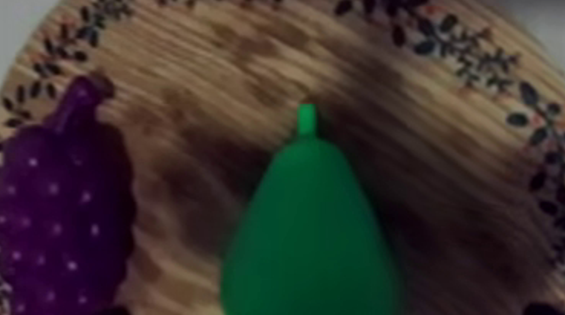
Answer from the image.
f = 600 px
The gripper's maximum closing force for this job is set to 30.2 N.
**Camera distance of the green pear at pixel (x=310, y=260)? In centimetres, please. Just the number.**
17.5

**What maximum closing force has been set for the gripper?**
The maximum closing force is set to 30.2 N.

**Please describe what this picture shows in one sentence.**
The picture shows a purple bunch of grapes and a green pear, both apparently artificial, on a round wood-grained surface with a leafy border.

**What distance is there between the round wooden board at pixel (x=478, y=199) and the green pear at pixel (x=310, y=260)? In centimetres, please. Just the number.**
6.9

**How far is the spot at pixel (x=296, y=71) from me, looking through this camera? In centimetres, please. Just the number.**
22.0

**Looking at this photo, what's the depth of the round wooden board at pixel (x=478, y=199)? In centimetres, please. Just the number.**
20.3

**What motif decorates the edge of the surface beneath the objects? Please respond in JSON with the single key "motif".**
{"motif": "dark leafy sprigs"}

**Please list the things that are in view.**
A purple bunch of grapes, a green pear and a round wood-grained surface are in view.

